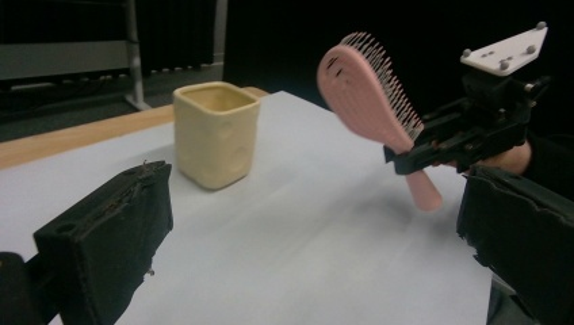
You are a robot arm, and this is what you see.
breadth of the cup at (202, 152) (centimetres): 9.6
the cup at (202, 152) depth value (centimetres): 33.8
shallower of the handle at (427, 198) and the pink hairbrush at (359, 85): pink hairbrush
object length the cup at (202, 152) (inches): 5.5
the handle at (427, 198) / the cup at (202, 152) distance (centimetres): 26.0
